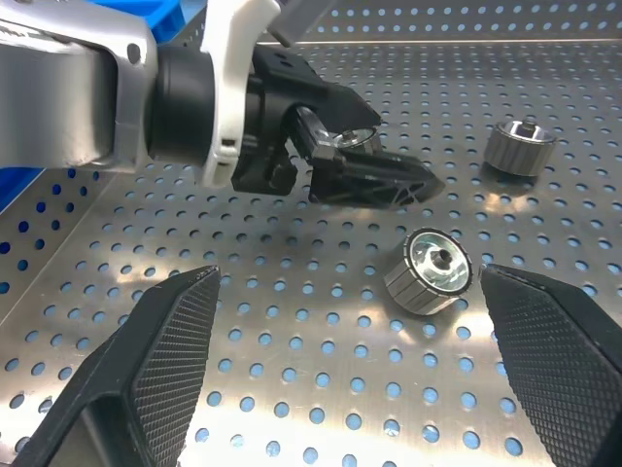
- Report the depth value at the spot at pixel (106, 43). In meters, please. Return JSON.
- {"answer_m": 0.129}
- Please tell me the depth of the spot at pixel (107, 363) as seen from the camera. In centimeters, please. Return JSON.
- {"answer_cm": 6.2}
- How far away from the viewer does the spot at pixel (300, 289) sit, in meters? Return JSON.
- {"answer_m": 0.234}
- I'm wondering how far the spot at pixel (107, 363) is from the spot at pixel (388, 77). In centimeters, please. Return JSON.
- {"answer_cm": 39.8}
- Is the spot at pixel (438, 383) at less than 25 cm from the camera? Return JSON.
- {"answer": true}
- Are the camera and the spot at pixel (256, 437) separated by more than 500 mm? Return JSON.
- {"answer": false}
